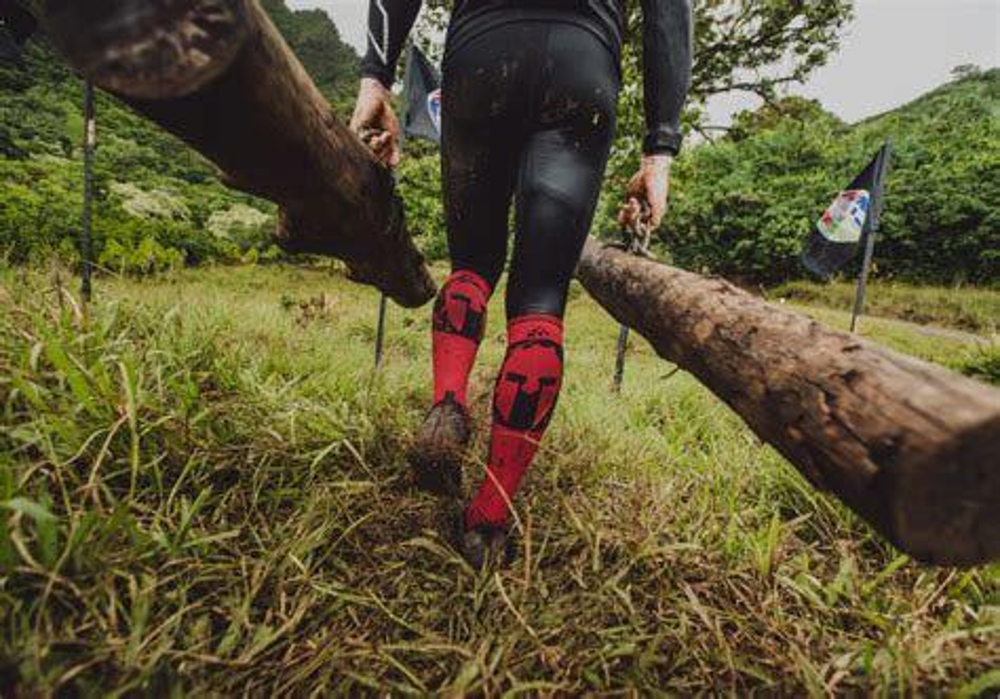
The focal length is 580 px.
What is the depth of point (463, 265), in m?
1.26
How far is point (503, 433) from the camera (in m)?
1.05
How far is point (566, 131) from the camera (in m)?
1.10
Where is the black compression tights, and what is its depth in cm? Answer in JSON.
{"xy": [526, 155], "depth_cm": 111.8}
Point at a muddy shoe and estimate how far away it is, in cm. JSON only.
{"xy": [441, 448], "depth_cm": 100.4}
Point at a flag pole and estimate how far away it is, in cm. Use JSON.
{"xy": [385, 300], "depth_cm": 262.4}
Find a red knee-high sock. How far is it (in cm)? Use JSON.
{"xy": [520, 412], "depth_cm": 104.4}
